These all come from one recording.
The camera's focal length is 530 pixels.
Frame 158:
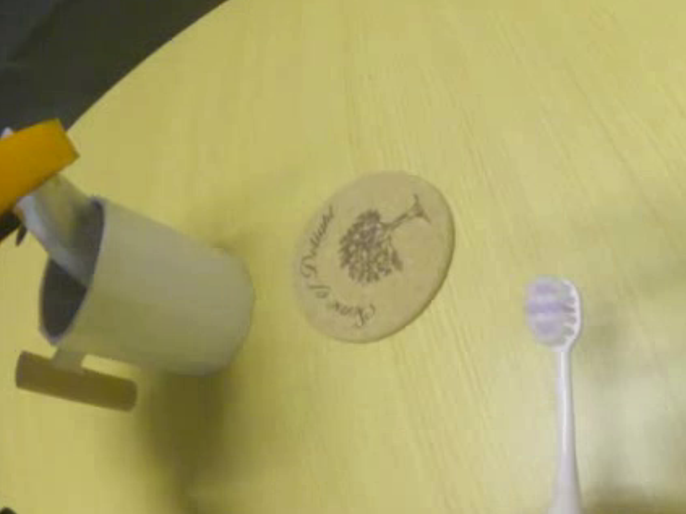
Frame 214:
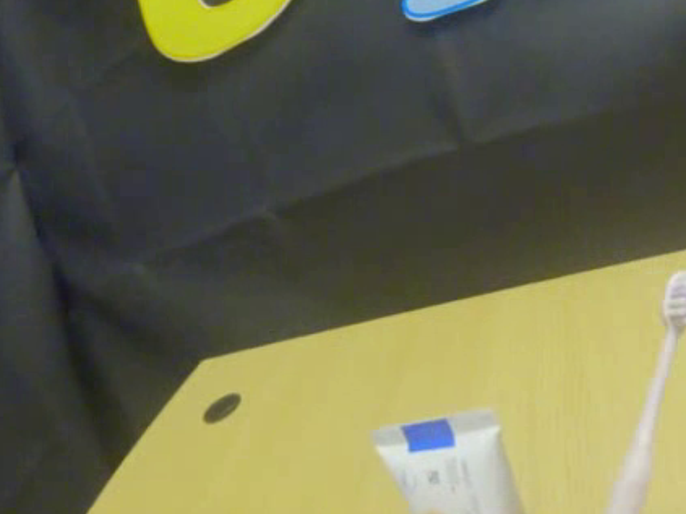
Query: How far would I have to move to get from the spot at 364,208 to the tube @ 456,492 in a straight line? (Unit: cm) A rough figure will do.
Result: 47 cm
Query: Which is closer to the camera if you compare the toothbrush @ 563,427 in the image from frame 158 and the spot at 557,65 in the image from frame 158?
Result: the toothbrush @ 563,427 in the image from frame 158
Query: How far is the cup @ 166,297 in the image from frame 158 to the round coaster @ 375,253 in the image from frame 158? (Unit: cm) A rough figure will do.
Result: 11 cm
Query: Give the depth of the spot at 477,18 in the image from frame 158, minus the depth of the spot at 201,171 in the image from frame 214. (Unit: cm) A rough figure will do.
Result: -35 cm
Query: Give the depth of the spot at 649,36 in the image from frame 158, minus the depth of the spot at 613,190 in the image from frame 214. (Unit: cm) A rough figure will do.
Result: -25 cm
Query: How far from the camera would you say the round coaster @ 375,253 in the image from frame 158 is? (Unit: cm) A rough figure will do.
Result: 25 cm
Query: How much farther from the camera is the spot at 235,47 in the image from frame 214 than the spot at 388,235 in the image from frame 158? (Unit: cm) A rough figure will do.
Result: 31 cm
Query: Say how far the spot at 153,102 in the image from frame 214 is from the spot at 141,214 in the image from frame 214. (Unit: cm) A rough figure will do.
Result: 17 cm
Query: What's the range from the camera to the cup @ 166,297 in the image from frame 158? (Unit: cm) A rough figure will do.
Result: 25 cm
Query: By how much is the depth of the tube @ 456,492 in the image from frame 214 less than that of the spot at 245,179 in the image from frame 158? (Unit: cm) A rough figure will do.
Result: 23 cm
